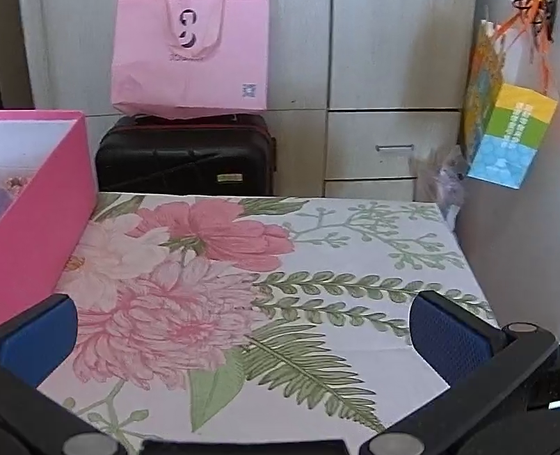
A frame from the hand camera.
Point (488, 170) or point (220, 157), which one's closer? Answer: point (488, 170)
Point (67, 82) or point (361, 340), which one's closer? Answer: point (361, 340)
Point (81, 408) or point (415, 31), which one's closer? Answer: point (81, 408)
